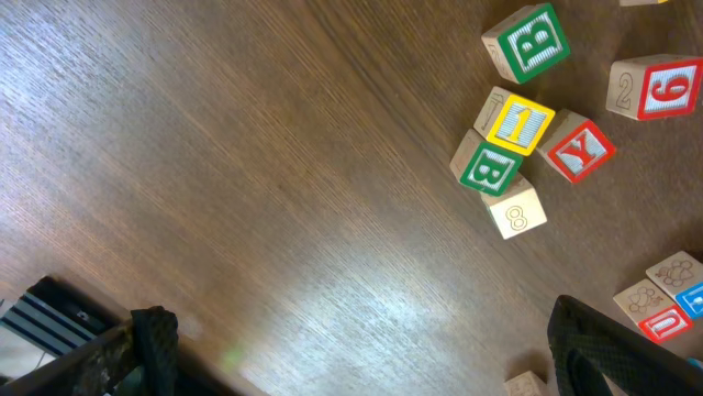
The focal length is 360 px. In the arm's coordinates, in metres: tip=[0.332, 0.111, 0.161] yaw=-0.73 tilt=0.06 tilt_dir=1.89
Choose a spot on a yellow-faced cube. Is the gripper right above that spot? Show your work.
Yellow-faced cube: pixel (513, 120)
Spot straight below the gripper: (364, 145)
Gap right in the image ≈ 0.088 m
Gap up in the image ≈ 0.026 m
Image right, in the arm's axes = (cos(yaw), sin(yaw)) = (cos(-0.73), sin(-0.73)) = (0.745, -0.667)
Image up, in the arm's axes = (-sin(yaw), cos(yaw)) = (0.667, 0.745)
Move = gap right × image right + gap up × image up = 0.088 × (0.745, -0.667) + 0.026 × (0.667, 0.745) = (0.083, -0.039) m
Target = tip + move = (0.332, 0.111) + (0.083, -0.039) = (0.415, 0.072) m
Distance to move = √(0.083² + (-0.039)²) = 0.092 m
Lined up (within 0.02 m)? 0.092 ≥ 0.02, so no
